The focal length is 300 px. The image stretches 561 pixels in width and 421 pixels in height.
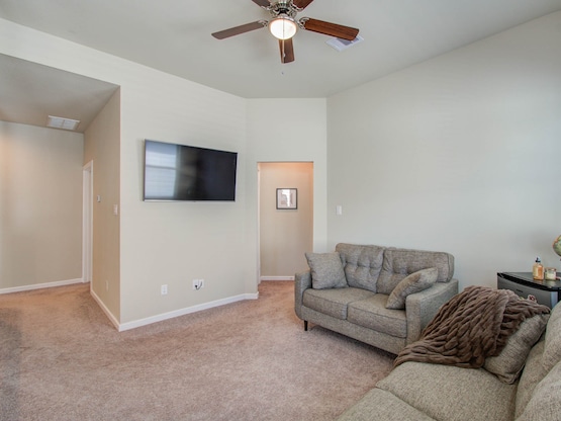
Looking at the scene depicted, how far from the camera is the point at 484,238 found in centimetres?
272

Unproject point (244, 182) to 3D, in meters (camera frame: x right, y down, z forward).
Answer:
(-0.51, -0.40, 4.30)

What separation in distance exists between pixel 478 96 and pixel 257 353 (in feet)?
10.3

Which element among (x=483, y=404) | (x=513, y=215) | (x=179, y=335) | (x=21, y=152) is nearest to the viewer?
(x=483, y=404)

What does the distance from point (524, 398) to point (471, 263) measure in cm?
197

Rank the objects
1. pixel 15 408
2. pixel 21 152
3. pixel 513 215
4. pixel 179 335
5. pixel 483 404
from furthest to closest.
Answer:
pixel 21 152 > pixel 179 335 > pixel 513 215 > pixel 15 408 > pixel 483 404

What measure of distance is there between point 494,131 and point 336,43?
167 cm

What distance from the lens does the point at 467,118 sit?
112 inches

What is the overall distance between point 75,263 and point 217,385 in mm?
4325

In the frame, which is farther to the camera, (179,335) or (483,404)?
(179,335)

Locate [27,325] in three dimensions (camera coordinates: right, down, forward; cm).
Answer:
(-277, 126, 339)

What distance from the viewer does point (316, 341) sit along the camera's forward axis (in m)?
2.92

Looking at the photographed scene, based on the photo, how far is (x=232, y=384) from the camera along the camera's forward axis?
7.34 feet

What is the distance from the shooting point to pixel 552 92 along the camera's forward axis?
7.69 feet

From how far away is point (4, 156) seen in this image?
15.4 feet

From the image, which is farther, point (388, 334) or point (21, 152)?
point (21, 152)

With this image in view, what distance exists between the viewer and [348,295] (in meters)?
2.96

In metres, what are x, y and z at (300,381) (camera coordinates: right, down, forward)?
(0.16, 1.29, 2.26)

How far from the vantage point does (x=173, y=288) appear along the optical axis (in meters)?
3.65

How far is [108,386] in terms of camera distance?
2.24 m

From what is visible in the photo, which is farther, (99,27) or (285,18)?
(99,27)

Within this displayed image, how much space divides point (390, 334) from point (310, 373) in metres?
0.72

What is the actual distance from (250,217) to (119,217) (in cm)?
166
